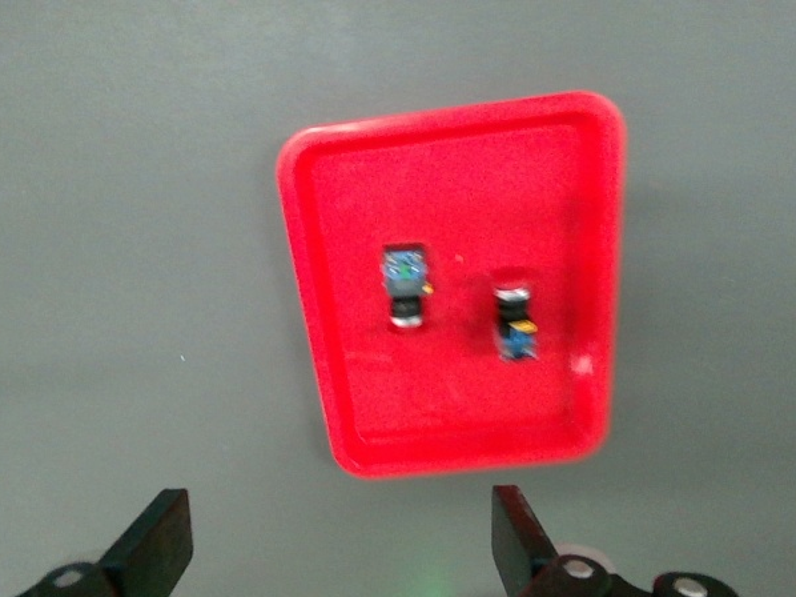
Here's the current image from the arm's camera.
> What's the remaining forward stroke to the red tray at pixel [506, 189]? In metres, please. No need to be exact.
0.28 metres.
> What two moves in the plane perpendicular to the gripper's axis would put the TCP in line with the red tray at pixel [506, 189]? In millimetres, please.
Right: 119 millimetres and up: 151 millimetres.
